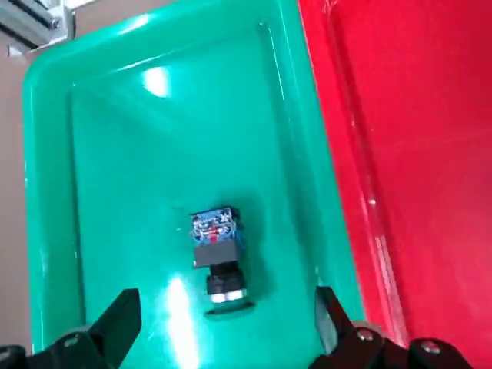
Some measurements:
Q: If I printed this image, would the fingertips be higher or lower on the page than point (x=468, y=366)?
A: higher
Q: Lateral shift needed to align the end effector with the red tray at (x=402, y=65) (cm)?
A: right by 13
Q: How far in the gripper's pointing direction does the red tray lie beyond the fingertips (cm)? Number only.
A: 9
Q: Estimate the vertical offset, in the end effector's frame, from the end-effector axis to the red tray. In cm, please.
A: up by 14
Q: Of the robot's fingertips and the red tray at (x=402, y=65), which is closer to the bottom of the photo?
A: the robot's fingertips
